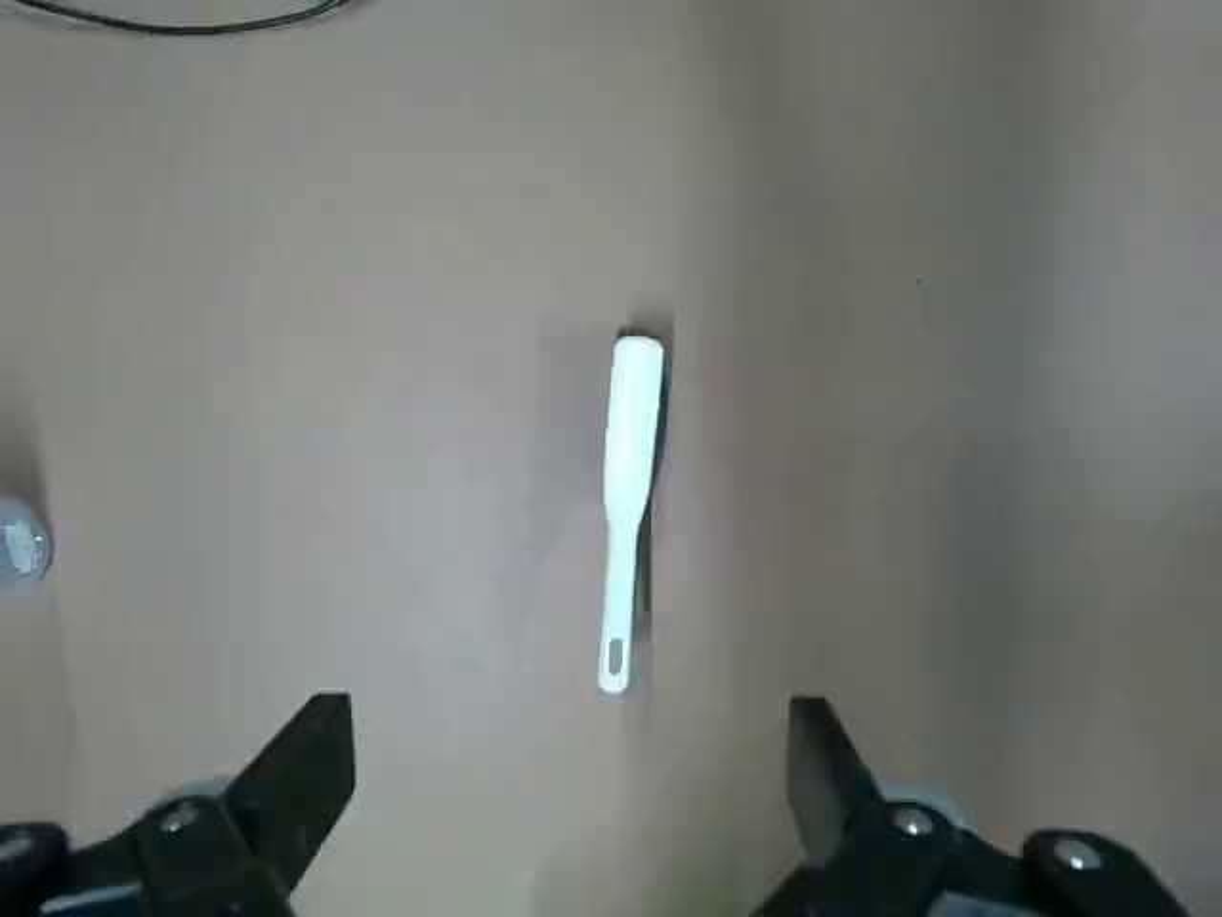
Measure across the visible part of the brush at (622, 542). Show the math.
Physical size: about 27.5 cm
Opposite edges: (610, 692), (640, 334)
Size in the image = sqrt((640 - 610)^2 + (692 - 334)^2) = 359 px
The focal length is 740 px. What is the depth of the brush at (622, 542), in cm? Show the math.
Distance = focal length * physical size / size in the image = 740 * 27.5 / 359 = 56.7 cm
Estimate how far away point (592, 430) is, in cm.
62.6
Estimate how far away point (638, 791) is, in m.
0.674
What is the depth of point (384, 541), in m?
0.638
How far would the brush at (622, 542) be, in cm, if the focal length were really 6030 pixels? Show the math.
Distance = focal length * physical size / size in the image = 6030 * 27.5 / 359 = 461.9 cm
